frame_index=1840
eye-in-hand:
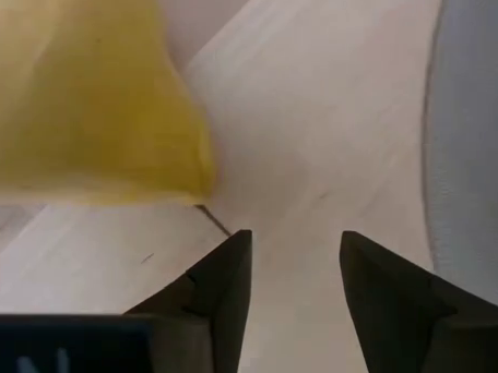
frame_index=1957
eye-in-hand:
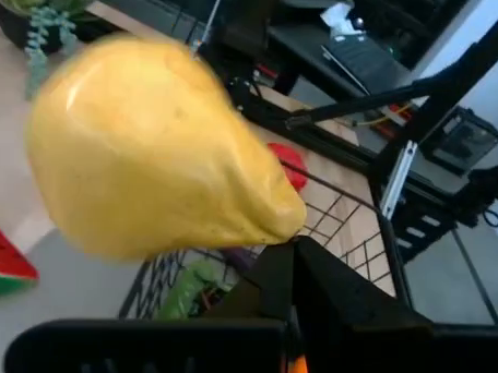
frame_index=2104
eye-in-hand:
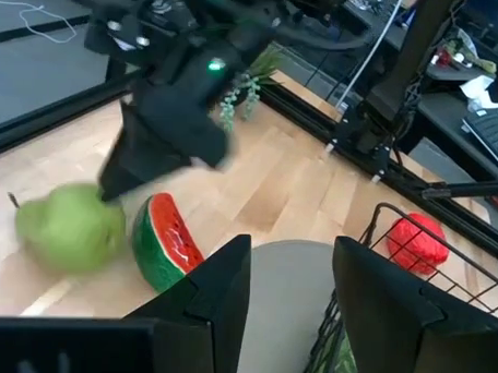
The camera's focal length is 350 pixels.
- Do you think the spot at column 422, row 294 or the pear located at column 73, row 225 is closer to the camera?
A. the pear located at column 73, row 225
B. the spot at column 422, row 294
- B
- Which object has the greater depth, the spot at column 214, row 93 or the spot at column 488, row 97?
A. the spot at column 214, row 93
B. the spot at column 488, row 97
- B
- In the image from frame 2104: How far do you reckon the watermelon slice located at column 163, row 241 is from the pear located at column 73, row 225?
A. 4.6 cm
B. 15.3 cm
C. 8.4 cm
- C
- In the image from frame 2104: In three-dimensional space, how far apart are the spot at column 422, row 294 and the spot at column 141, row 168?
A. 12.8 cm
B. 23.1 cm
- B
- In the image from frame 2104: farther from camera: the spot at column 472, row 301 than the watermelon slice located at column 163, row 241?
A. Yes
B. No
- A
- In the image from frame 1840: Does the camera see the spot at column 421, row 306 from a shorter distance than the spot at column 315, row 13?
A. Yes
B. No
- A
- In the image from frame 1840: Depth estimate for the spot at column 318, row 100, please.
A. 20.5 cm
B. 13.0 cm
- B
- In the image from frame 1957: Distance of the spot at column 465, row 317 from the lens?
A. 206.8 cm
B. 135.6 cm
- A
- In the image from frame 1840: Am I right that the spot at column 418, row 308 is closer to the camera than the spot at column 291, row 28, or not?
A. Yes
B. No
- A
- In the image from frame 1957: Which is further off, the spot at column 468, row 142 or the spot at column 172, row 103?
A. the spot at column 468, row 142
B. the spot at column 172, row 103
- A
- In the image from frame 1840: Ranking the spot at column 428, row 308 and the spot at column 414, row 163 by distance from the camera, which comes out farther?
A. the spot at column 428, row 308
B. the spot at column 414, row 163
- B
